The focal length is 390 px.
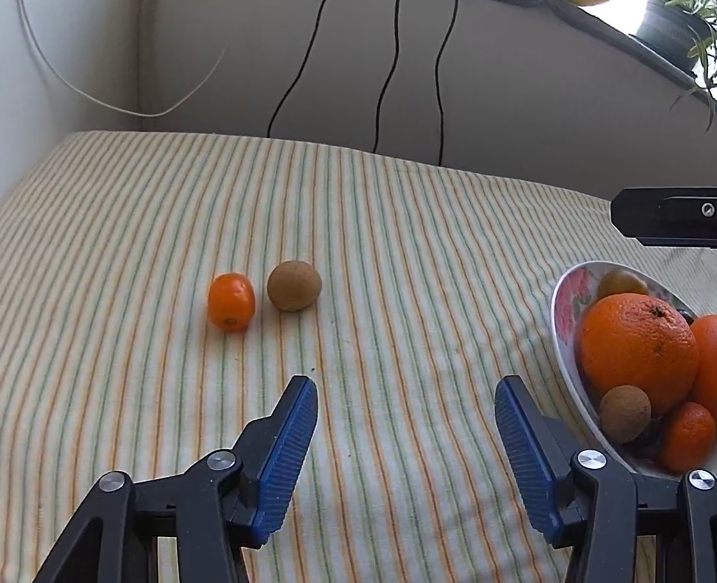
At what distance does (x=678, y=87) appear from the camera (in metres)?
0.386

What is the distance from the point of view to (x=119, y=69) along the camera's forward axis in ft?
1.093

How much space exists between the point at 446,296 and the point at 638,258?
23.3 cm

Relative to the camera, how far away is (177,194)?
0.778 ft

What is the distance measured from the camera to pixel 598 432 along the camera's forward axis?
137mm

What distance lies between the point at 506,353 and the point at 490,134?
371mm

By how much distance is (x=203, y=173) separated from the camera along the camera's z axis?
255mm

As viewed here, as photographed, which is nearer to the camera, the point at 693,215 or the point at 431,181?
the point at 693,215

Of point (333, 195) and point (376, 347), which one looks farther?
point (333, 195)

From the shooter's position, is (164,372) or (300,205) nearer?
(164,372)

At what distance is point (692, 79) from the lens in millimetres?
371

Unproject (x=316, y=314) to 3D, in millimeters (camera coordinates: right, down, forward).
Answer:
(-21, 12, 199)

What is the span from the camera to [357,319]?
0.660 feet

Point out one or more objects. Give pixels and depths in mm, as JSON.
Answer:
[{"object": "brown kiwi-like fruit", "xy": [295, 286], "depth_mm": 188}, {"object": "striped cloth", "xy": [414, 254], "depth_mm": 243}, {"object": "small mandarin", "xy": [231, 301], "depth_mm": 174}]

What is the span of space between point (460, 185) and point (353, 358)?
0.635 feet

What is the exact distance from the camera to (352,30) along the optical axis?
355 mm

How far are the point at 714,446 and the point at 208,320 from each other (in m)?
0.299

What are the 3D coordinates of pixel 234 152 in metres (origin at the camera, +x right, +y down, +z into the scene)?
(-0.098, -0.106, 0.280)
